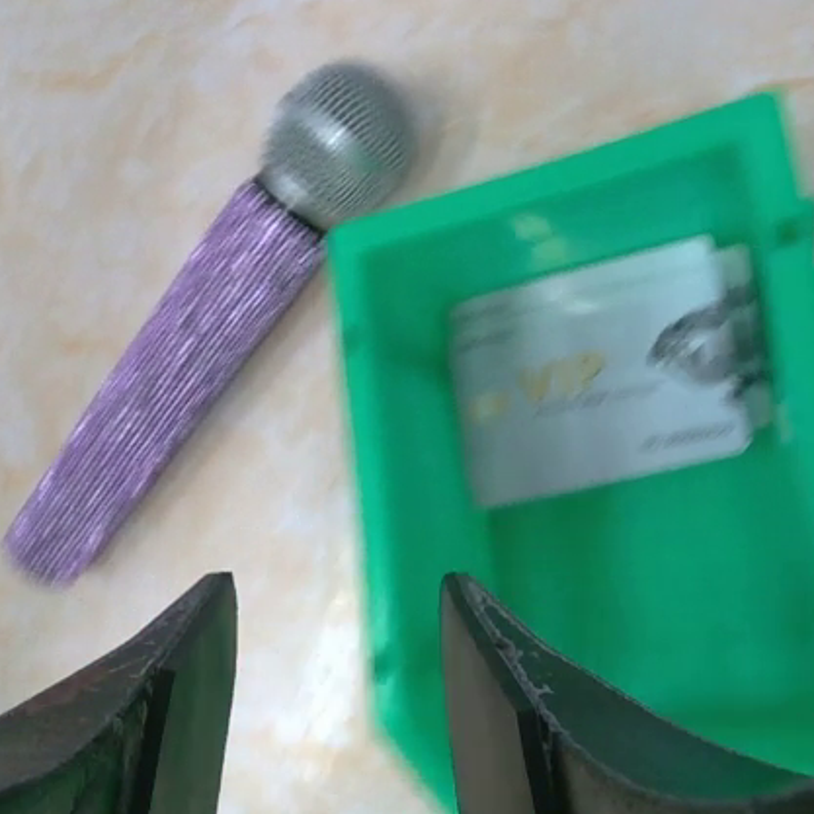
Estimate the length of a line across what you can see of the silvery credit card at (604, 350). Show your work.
Actual size ≈ 6.7 cm
Opposite edges: (585, 266), (634, 477)
Size in the image = √((634 - 585)² + (477 - 266)²) = 217 px
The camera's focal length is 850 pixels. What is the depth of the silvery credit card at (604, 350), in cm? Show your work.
Depth = focal length × actual size / size in the image = 850 × 6.7 / 217 = 26.2 cm
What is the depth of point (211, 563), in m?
0.35
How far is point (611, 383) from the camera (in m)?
0.26
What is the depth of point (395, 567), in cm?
22.4
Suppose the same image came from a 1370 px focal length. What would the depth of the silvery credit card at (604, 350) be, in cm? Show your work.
Depth = focal length × actual size / size in the image = 1370 × 6.7 / 217 = 42.3 cm
